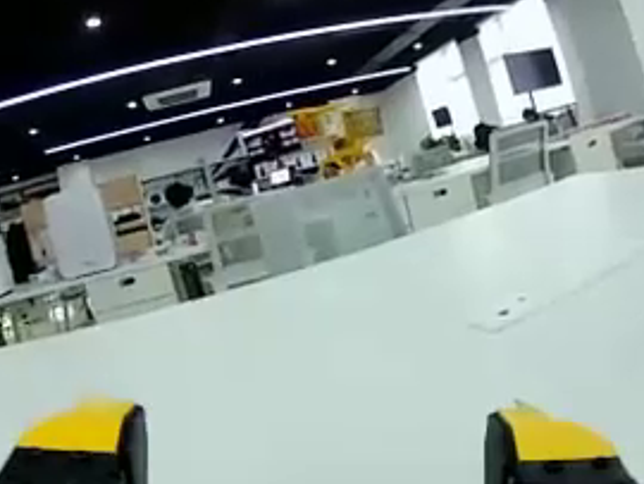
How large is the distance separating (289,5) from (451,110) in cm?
213.9

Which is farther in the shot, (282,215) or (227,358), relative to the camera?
(282,215)

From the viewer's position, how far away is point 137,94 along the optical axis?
4.909 m

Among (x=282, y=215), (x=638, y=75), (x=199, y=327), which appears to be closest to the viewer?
(x=199, y=327)

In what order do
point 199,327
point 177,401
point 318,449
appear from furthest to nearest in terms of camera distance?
point 199,327
point 177,401
point 318,449

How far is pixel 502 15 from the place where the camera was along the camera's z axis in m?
5.076

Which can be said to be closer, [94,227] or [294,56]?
[94,227]

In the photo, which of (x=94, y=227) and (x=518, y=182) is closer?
(x=94, y=227)

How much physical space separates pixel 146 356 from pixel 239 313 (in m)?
0.182

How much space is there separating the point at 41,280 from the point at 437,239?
197.4 cm

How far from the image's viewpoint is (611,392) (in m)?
0.278

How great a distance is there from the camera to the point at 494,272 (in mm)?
622

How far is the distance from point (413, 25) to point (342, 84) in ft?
3.419

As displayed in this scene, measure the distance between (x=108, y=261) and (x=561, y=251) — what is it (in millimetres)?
2043

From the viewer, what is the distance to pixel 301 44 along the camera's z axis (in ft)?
16.172

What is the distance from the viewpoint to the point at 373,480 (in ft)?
0.916

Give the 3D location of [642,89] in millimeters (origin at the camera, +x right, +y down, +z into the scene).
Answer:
(2711, -1171, 3458)

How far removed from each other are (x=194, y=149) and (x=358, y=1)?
93.55 inches

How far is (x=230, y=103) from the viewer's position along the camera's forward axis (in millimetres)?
5101

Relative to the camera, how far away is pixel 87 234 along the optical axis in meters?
2.144

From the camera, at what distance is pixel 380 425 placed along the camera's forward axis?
1.129 ft

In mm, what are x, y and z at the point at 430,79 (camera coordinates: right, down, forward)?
(1259, -1827, 5461)

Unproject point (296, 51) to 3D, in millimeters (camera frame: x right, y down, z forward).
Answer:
(-258, -2003, 5043)
